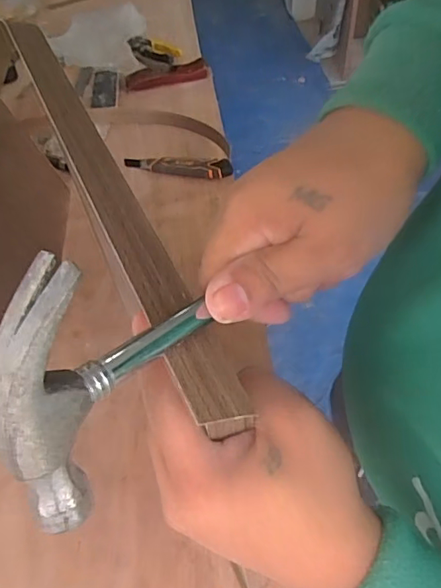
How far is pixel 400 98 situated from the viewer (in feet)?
0.744

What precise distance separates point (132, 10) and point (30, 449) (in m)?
1.409

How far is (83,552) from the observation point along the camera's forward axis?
1.988 feet

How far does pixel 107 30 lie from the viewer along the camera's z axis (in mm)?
1298

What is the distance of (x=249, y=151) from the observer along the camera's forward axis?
6.576 feet

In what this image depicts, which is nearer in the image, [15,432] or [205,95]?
[15,432]

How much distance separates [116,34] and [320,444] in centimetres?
133.3

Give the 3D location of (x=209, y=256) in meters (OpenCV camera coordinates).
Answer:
(-0.005, -0.017, 0.237)

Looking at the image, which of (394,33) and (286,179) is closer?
(286,179)

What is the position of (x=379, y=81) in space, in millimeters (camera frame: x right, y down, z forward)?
(72, -96, 236)

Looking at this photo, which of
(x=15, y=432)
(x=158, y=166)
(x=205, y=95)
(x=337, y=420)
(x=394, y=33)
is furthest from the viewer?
(x=205, y=95)

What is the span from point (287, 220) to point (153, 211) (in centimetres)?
75.6

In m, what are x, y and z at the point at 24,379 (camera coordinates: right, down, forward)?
(-0.063, 0.027, 0.163)

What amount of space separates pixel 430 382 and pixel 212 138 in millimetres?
891

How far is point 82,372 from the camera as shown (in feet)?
0.632

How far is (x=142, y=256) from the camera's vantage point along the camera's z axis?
0.857 feet

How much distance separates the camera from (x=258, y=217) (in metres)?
0.225

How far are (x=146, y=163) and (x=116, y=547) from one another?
0.710m

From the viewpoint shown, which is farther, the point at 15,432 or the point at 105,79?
the point at 105,79

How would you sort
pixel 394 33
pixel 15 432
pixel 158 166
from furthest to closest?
pixel 158 166 → pixel 394 33 → pixel 15 432

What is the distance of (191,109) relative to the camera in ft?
3.631

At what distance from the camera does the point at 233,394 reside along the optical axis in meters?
0.214
